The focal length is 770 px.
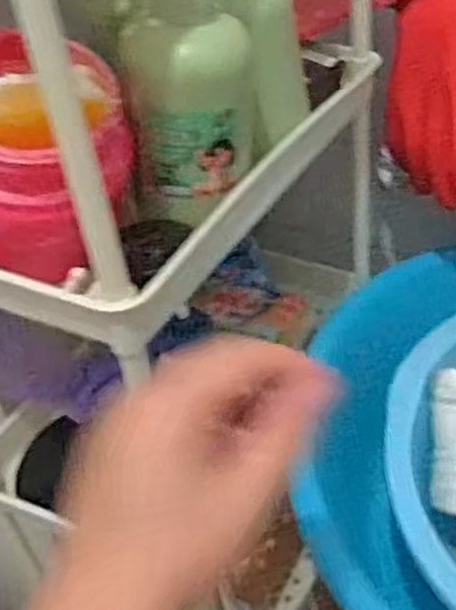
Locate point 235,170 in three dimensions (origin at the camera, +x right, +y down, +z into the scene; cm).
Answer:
(0.5, -7.8, 44.2)

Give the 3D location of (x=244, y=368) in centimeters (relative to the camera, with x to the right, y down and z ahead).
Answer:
(0.7, 2.2, 28.8)

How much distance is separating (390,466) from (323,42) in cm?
32.1

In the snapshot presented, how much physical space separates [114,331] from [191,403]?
0.122 m

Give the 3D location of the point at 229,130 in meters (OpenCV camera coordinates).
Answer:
(0.002, -0.094, 0.413)

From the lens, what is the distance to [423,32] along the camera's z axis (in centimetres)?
58.5

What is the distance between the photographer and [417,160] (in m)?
0.625

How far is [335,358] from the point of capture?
61.9 cm

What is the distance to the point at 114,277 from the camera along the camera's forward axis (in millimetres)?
366

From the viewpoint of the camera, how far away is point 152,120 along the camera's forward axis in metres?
0.412

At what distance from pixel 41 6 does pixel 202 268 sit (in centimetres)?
16.7

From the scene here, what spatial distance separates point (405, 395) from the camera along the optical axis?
0.590 m

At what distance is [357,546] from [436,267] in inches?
11.53

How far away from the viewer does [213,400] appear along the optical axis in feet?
0.908

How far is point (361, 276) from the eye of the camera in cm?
68.5

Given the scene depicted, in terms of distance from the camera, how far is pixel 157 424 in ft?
0.877
